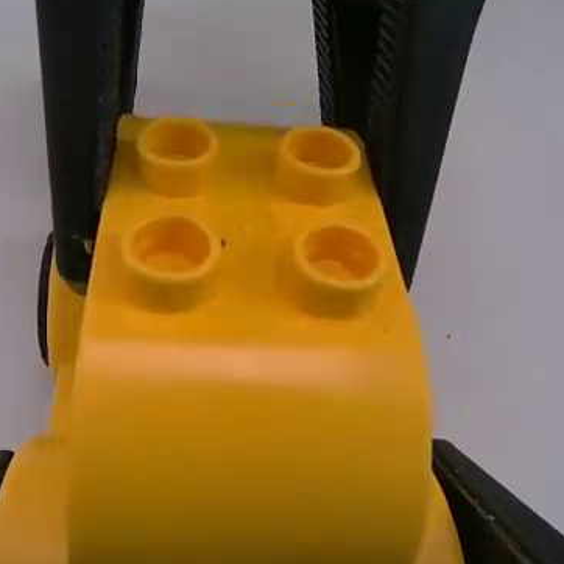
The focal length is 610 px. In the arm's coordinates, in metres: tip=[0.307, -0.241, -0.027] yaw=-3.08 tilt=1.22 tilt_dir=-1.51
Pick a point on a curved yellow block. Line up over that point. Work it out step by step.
Curved yellow block: pixel (253, 427)
Going straight down, the gripper lands at: (212, 482)
Error right in the image ≈ 0.004 m
Error up in the image ≈ -0.013 m (measured in the arm's xy plane; from this camera angle, the point appears above the landing spot)
Image right, in the arm's axes = (cos(yaw), sin(yaw)) = (cos(-3.08), sin(-3.08)) = (-0.998, -0.062)
Image up, in the arm's axes = (-sin(yaw), cos(yaw)) = (0.062, -0.998)
Move = error right · image right + error up · image up = 0.004 · (-0.998, -0.062) + (-0.013) · (0.062, -0.998) = (-0.005, 0.013) m
New position = tip + move = (0.307, -0.241) + (-0.005, 0.013) = (0.302, -0.228) m
Length of the move = √((-0.005)² + 0.013²) = 0.014 m
Lined up to begin with (within 0.02 m)? 0.014 < 0.02, so yes
